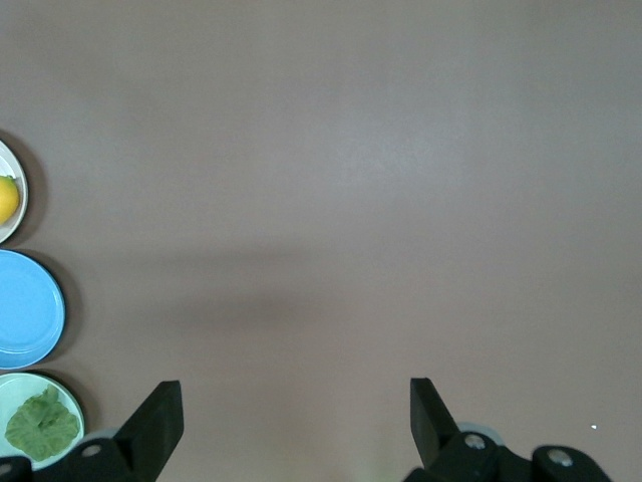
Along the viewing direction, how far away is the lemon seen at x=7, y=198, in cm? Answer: Depth: 60.2 centimetres.
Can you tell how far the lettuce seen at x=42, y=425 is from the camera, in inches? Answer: 25.0 inches or so.
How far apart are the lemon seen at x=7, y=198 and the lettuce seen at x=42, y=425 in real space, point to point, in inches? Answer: My estimate is 14.7 inches.
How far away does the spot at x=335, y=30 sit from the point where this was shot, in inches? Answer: 23.3 inches or so.
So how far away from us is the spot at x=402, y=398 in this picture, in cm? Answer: It's about 66.3 centimetres away.
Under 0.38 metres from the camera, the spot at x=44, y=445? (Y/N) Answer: N
